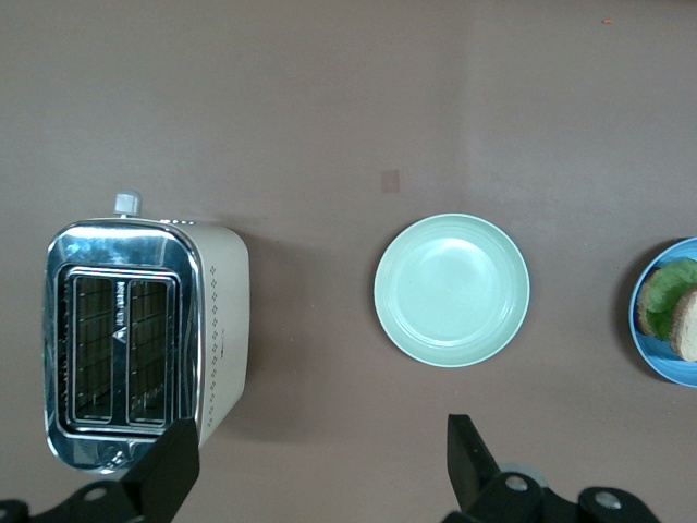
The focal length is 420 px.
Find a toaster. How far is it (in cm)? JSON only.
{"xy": [146, 299], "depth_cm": 42.3}
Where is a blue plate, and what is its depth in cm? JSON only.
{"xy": [681, 371], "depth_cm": 54.7}
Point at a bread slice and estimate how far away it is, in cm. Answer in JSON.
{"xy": [679, 331], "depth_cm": 49.6}
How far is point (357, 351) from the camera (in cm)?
57.4
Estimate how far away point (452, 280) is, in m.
0.558
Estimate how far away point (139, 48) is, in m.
0.556
